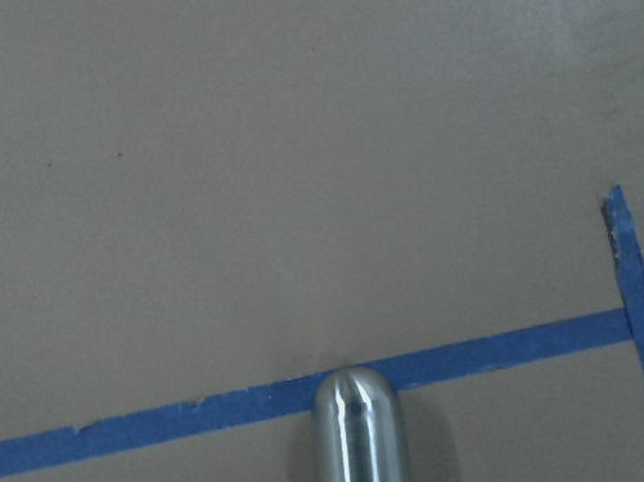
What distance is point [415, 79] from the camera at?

I'd estimate 191 mm.

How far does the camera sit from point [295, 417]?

Around 169 mm.

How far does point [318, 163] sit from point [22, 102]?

Roughly 93 mm in a straight line.

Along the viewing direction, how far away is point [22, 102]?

Roughly 189 mm from the viewpoint.

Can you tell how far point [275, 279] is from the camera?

Roughly 177 mm from the viewpoint.

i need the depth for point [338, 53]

The camera is 193 mm from point [338, 53].

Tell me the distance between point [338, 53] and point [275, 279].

The distance is about 75 mm.

